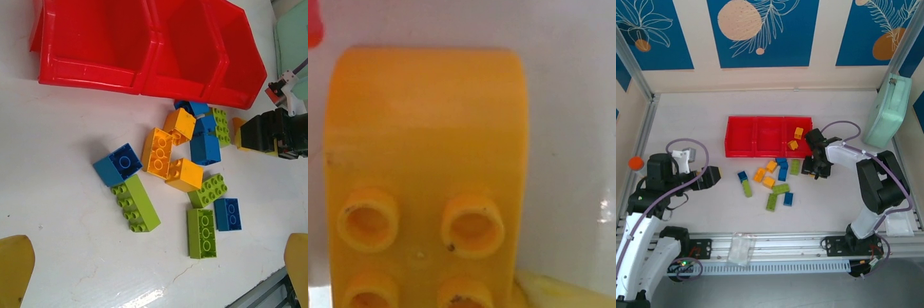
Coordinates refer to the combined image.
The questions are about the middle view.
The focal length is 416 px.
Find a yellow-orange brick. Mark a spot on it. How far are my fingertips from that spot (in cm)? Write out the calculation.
Where the fingertips would meet: pixel (406, 288), depth ≈ 9.4 cm
Yellow-orange brick: pixel (423, 161), depth ≈ 6.6 cm
Ahead = object depth - fingertip depth = 6.6 - 9.4 = -2.8 cm
Right of the fingertips ≈ 0.2 cm
Down from the fingertips ≈ -3.0 cm
Total distance = √(ahead² + right² + down²) = √((-2.8)² + 0.2² + (-3.0)²) = 4.1 cm
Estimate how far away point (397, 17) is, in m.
0.075
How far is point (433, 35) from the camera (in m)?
0.075
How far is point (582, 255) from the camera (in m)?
0.088
